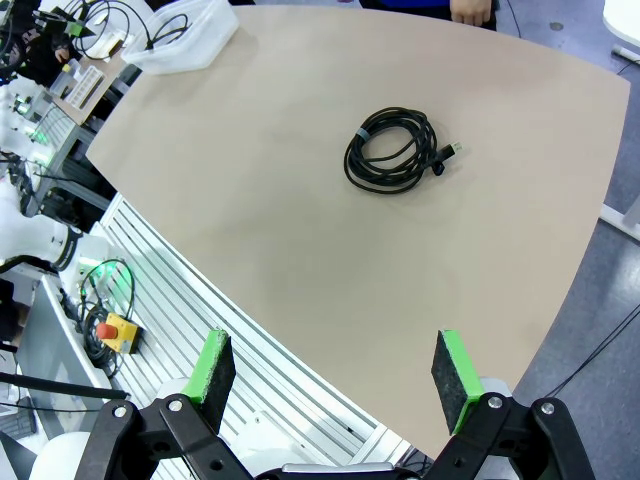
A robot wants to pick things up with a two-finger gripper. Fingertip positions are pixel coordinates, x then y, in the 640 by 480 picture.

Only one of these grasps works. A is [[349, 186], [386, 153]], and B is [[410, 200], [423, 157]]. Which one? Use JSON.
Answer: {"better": "A", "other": "finger_hits_object"}

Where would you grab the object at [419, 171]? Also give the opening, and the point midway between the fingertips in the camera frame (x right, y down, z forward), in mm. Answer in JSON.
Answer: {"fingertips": [[383, 192], [392, 152]], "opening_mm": 63, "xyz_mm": [92, -103, 479]}

